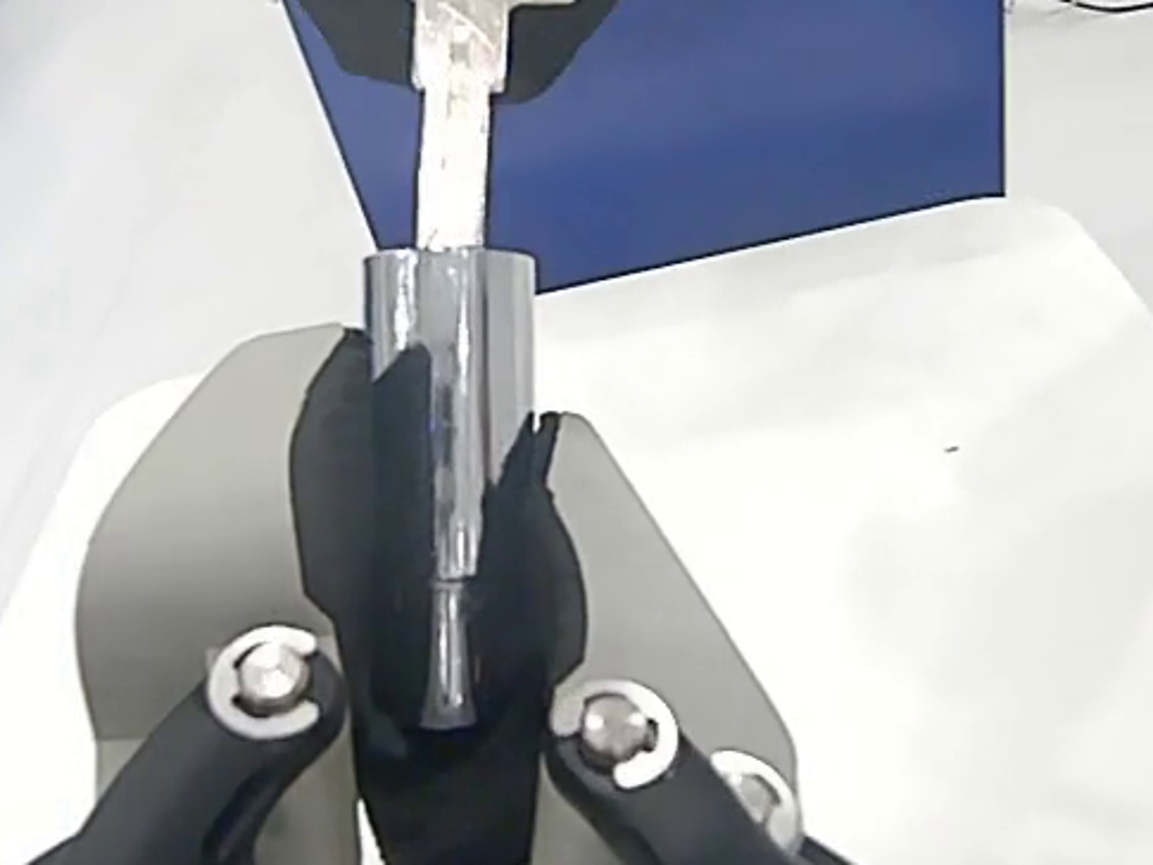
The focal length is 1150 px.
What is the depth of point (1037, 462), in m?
0.488
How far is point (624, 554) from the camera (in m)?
0.105
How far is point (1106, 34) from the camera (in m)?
2.000
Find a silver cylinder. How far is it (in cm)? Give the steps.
Location: (467, 310)
Opposite edges: (449, 250), (449, 728)
Apparent size = 728 - 250 = 478 px
Real size ~ 4.8 cm
Distance from the camera = focal length * real size / apparent size = 1150 * 4.8 / 478 = 11.5 cm
